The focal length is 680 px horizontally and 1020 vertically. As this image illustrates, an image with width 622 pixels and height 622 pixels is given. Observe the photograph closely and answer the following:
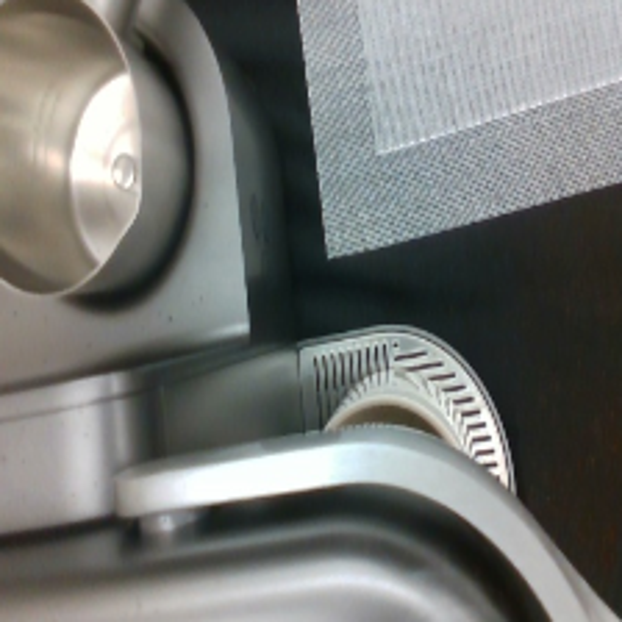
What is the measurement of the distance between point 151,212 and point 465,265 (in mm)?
223

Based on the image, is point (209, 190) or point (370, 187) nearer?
point (209, 190)

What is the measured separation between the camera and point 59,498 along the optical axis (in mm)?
202

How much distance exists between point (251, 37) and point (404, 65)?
0.349 feet

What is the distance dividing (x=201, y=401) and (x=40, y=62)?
6.85 inches

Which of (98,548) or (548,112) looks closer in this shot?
(98,548)

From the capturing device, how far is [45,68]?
359 mm

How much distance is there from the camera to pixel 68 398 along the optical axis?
20.6cm

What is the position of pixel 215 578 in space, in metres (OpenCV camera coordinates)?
(-0.025, 0.042, 0.161)

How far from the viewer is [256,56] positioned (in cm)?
47.3

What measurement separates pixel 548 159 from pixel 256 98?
0.627ft

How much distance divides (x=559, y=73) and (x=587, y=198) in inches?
2.23

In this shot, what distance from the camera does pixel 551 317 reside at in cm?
44.2

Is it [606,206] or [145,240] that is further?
[606,206]

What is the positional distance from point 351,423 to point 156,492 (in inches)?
7.54

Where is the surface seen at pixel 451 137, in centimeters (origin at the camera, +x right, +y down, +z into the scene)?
(8.6, -7.7, 45.4)

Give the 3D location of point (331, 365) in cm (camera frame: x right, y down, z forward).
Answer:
(0.7, 2.3, 44.3)

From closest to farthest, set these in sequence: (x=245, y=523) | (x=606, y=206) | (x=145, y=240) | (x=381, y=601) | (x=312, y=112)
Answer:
(x=381, y=601)
(x=245, y=523)
(x=145, y=240)
(x=606, y=206)
(x=312, y=112)

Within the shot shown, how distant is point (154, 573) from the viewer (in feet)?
0.543

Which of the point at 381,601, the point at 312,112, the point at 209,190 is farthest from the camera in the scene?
the point at 312,112

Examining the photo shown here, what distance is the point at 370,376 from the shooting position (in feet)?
1.424

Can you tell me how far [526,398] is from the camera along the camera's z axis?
445mm

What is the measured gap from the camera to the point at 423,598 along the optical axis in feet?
0.502
